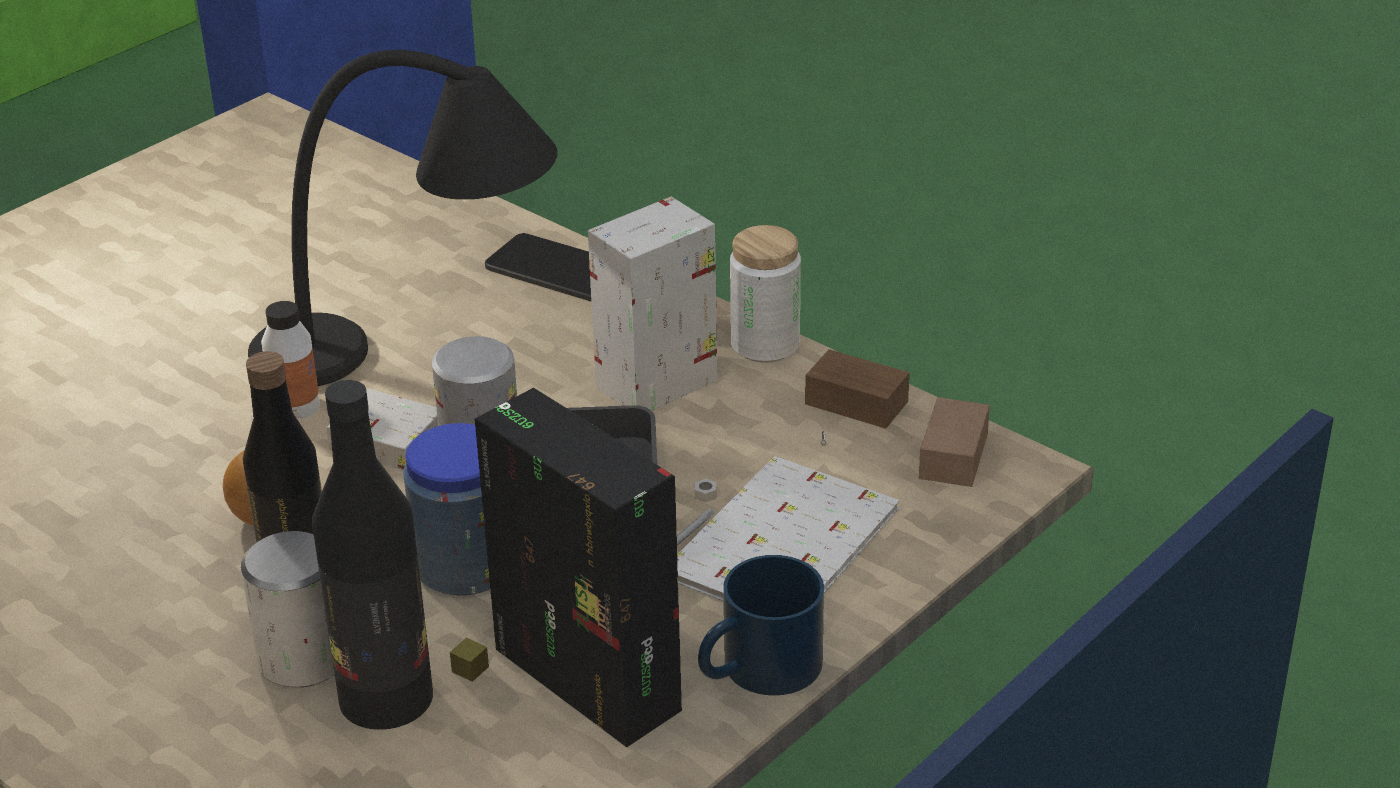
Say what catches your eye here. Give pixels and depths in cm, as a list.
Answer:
- jar (765, 293): 212.5 cm
- bottle (369, 576): 167.4 cm

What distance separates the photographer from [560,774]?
5.642ft

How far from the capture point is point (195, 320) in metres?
2.258

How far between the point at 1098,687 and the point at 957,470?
379 millimetres

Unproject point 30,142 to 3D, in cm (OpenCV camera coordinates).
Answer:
(-128.4, -48.2, 425.9)

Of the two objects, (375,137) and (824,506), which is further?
(375,137)

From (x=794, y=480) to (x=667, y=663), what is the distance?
1.059 ft

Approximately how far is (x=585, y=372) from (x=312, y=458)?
0.407 meters

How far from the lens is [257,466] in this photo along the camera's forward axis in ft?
5.942

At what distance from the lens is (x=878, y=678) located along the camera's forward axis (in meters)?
2.981

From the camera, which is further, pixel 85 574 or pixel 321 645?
pixel 85 574

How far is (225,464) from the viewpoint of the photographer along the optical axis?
2.056 metres

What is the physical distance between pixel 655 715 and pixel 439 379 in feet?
1.331

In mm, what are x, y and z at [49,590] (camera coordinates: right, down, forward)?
(-560, 169, 1912)

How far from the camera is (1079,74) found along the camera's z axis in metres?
4.417

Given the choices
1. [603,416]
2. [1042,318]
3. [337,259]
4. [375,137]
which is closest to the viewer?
[603,416]

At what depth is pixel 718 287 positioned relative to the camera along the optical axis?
3.791 m

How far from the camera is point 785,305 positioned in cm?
214.0
